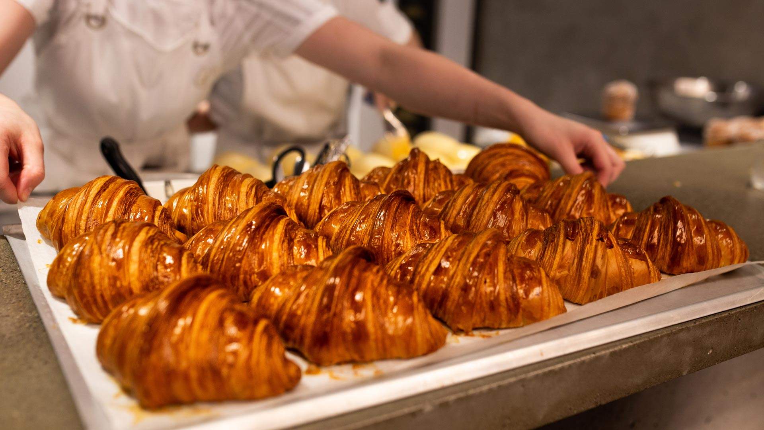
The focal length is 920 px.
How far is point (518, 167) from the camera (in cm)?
99.6
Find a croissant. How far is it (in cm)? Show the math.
Position in the image: (194, 346)
Edge pixels: (98, 336), (296, 365)
Size in pixels = sqrt((296 - 98)^2 + (365 - 336)^2) = 200 px
Actual size: about 13.8 cm
Distance = focal length * actual size / size in pixels = 920 * 13.8 / 200 = 63.5 cm
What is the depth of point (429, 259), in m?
0.73
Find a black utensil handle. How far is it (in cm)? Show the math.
Position in the image: (118, 161)
Edge pixels: (101, 139), (147, 193)
Size in pixels = sqrt((147 - 101)^2 + (193 - 139)^2) = 71 px
Actual size: about 7.1 cm
Distance = focal length * actual size / size in pixels = 920 * 7.1 / 71 = 92.0 cm
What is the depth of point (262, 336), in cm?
64.7
